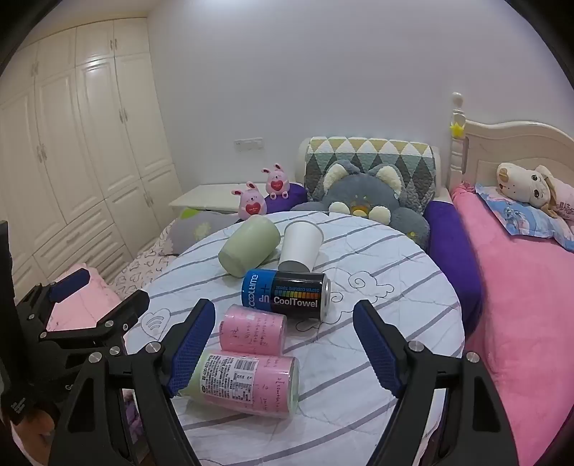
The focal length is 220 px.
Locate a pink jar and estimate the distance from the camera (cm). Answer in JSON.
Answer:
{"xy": [254, 329], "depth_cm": 22.9}

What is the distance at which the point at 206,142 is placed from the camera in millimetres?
1551

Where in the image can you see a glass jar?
(248, 384)

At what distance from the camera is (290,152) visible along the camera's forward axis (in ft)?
4.263

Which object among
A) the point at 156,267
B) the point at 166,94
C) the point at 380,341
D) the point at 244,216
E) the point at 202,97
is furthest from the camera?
the point at 166,94

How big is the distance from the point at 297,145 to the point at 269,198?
0.485 m

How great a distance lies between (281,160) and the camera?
136.1 centimetres

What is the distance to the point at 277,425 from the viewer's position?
17.3 cm

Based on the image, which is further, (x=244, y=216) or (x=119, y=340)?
(x=244, y=216)

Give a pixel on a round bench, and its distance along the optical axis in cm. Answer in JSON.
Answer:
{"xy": [377, 287], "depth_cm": 31.4}

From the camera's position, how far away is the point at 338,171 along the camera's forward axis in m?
0.939

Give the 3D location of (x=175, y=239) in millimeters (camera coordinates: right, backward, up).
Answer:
(-667, -1259, 41)

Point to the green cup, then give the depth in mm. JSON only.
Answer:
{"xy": [248, 251], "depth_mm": 366}

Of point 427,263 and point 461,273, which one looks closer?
point 427,263

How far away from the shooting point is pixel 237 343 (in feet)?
0.737

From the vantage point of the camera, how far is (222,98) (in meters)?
1.260

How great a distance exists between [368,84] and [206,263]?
1125 millimetres

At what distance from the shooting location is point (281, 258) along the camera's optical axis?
344 mm

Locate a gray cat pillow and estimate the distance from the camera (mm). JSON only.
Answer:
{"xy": [362, 201], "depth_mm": 869}

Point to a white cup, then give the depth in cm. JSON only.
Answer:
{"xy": [300, 247], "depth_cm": 34.4}

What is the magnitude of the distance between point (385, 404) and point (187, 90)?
202.3cm

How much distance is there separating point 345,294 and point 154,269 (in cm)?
123.3

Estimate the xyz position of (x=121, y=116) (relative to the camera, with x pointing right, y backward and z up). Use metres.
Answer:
(-1.358, -1.250, 1.091)
